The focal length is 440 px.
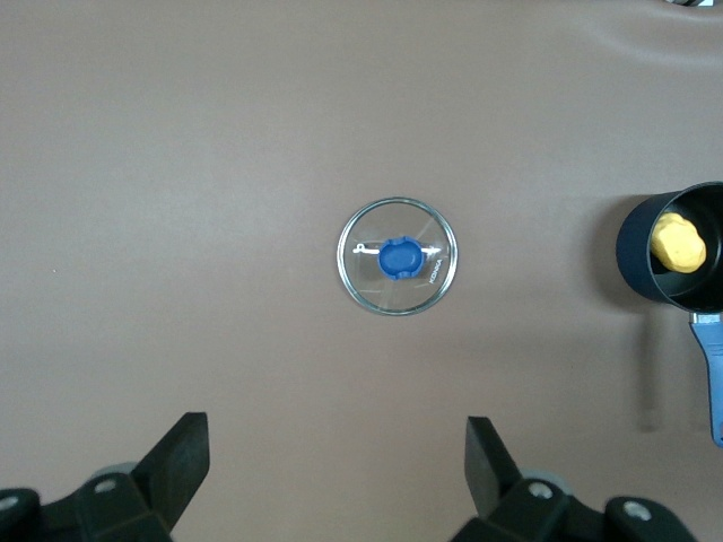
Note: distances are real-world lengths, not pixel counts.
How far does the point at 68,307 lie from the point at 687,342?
3.040ft

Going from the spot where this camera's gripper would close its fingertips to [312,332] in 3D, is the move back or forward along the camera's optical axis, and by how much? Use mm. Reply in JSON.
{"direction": "forward", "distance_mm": 485}

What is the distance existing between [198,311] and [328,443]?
0.278 metres

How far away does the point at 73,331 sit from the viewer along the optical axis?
64.9cm

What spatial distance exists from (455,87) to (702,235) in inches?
16.42

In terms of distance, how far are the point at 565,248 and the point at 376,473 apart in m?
0.440

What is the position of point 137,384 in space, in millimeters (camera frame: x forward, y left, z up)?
(655, 343, -164)

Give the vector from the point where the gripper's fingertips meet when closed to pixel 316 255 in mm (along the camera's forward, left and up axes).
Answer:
(477, 60, 92)

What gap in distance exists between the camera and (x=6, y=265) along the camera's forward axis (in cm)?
64.2

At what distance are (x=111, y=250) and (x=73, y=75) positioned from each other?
0.255 m

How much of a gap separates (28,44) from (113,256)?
32.1 centimetres

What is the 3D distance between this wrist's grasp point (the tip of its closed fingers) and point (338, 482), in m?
0.562

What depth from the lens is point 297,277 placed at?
0.644m

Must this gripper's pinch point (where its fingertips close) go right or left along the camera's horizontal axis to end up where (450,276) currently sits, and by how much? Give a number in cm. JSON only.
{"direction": "right", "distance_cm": 13.5}

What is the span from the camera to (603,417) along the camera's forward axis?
0.658 metres

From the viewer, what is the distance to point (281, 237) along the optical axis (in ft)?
2.098

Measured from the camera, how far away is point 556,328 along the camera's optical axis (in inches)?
25.53

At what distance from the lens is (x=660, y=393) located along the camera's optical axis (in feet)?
2.150

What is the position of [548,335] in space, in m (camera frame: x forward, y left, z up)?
(0.649, -0.273, -0.089)

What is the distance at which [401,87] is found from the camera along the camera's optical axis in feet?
2.049

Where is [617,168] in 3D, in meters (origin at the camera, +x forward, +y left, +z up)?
(0.632, -0.367, 0.156)

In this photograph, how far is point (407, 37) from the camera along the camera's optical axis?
0.620m
